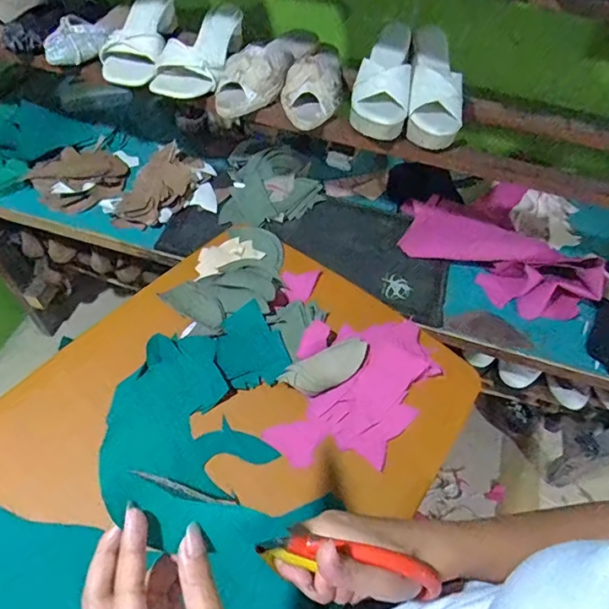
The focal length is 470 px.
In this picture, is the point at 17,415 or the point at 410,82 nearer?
the point at 17,415

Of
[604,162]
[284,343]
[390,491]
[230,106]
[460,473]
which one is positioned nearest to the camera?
[390,491]

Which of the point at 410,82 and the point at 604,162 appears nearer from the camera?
the point at 410,82

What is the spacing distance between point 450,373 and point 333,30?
78.5 cm

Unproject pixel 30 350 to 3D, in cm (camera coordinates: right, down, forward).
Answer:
(-89.5, 14.9, 154.2)

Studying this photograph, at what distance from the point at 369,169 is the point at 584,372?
59.2 centimetres

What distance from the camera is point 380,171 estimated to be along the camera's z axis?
41.56 inches

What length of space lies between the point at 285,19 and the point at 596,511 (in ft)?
3.534

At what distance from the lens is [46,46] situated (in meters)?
0.767

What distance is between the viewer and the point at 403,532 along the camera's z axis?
1.063ft

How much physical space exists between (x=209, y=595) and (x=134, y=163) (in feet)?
3.297

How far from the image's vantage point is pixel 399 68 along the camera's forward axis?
0.736 m

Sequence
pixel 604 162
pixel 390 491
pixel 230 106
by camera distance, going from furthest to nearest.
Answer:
pixel 604 162, pixel 230 106, pixel 390 491

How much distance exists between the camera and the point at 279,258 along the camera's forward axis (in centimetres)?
77.8

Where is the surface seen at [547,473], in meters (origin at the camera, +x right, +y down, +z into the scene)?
(0.716, 0.497, 1.390)

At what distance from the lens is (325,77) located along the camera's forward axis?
0.741 m

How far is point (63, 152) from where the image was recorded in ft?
3.338

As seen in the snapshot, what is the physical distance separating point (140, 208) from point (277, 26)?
52.4cm

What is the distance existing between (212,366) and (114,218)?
1.563 ft

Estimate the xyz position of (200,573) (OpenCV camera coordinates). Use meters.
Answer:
(-0.056, 0.146, 0.255)

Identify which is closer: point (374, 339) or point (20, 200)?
point (374, 339)

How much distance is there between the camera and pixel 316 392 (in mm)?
628

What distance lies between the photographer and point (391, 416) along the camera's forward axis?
618 millimetres
